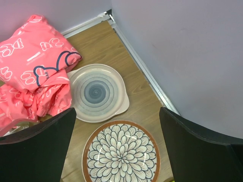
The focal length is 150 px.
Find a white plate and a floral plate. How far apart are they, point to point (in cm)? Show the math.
White plate: at (96, 93), depth ≈ 46.9 cm
Floral plate: at (121, 152), depth ≈ 41.8 cm
Gap across the image ≈ 18.3 cm
Depth gap = 46.9 − 41.8 = 5.1 cm
Distance = √(gap across the image² + depth gap²) = √(18.3² + 5.1²) = 19.0 cm
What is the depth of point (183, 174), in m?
0.092
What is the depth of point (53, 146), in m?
0.103
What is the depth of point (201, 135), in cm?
7.8
